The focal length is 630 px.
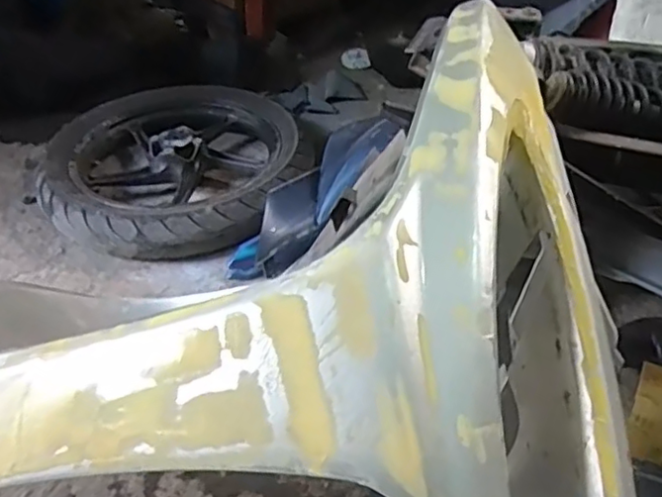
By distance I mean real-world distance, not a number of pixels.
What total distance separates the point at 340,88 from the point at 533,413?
116.0 centimetres

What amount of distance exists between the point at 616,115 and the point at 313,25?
1.267 metres

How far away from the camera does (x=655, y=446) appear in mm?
695

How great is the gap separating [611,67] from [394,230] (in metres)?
0.384

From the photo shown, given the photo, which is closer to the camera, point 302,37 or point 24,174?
point 24,174

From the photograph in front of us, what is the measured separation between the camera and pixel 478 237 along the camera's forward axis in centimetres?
33.4

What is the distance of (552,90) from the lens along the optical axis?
1.772ft

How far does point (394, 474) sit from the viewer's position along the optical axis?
0.301m

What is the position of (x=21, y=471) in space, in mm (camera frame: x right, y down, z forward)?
(-171, 124, 357)

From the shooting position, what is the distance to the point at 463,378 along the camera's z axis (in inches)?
12.18

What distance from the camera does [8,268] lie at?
1.053m

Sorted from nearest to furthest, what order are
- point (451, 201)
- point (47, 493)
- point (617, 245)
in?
point (451, 201)
point (47, 493)
point (617, 245)

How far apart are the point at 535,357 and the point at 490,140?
0.429 feet

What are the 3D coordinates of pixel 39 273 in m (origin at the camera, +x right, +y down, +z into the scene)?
(-0.468, 0.040, 1.029)

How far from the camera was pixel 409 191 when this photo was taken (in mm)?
342

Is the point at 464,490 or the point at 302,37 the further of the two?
the point at 302,37

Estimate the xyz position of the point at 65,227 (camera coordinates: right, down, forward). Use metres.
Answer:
(-0.431, -0.035, 1.039)

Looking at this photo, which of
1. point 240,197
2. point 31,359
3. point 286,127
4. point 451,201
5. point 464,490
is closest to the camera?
point 464,490

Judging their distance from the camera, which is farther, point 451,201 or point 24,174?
point 24,174

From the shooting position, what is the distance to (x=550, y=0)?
1048mm

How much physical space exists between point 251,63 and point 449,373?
1271 mm

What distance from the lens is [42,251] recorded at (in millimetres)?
1060

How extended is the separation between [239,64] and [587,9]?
0.767 meters
